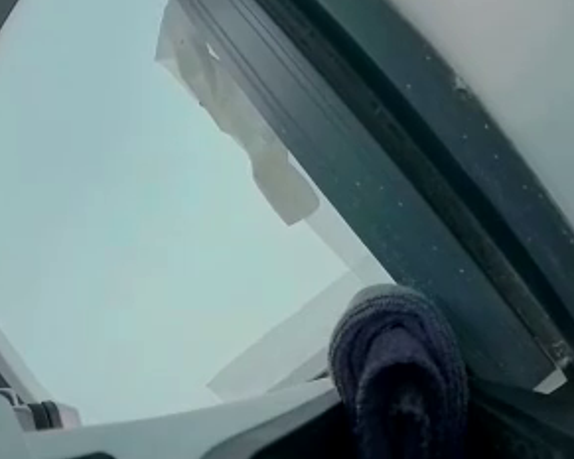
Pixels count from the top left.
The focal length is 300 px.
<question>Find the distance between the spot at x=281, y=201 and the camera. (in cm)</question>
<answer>~25.8 cm</answer>
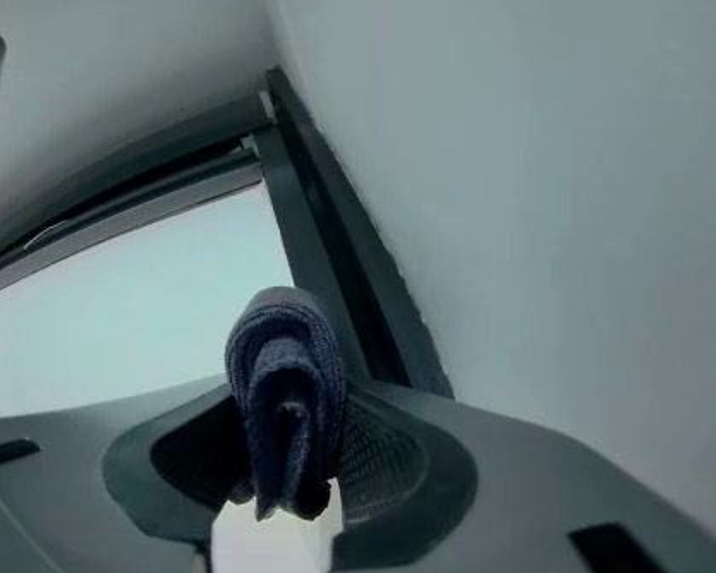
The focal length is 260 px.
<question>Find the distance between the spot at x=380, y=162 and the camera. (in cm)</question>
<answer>~12.8 cm</answer>
